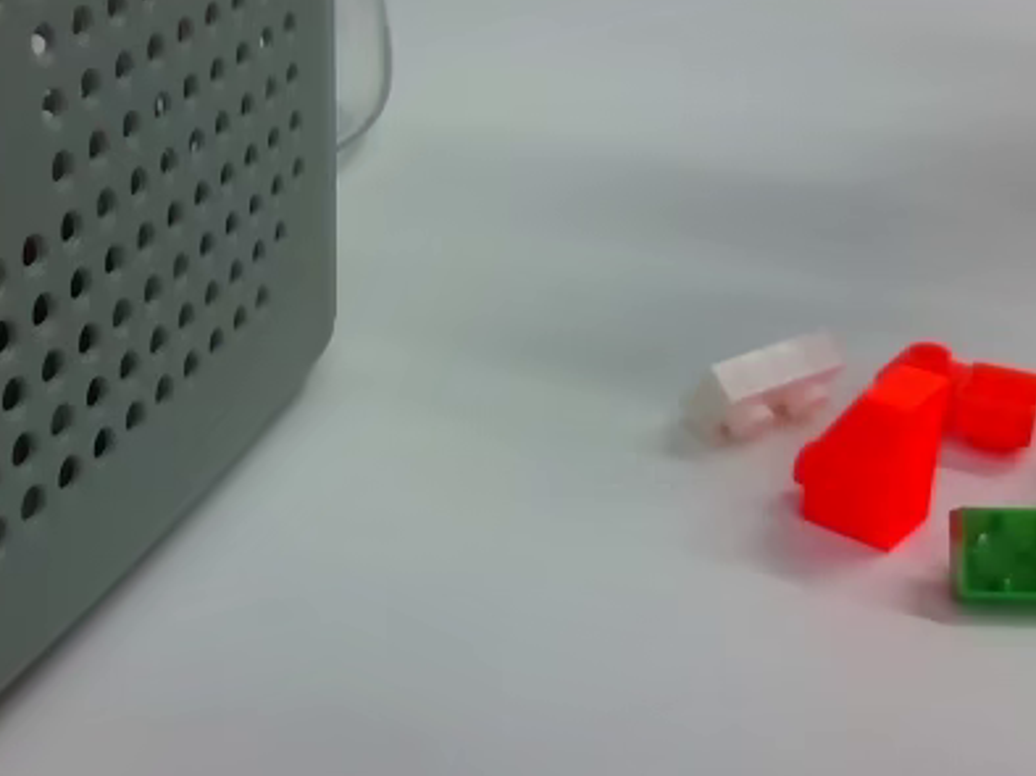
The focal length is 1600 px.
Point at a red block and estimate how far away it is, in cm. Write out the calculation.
Position in the image: (863, 474)
Edges: (853, 538), (882, 375)
Apparent size = sqrt((882 - 853)**2 + (538 - 375)**2) = 166 px
Physical size ~ 3.3 cm
Distance = focal length * physical size / apparent size = 1600 * 3.3 / 166 = 31.8 cm
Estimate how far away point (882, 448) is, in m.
0.301
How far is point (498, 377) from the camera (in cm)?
37.6
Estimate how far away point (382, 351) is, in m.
0.391
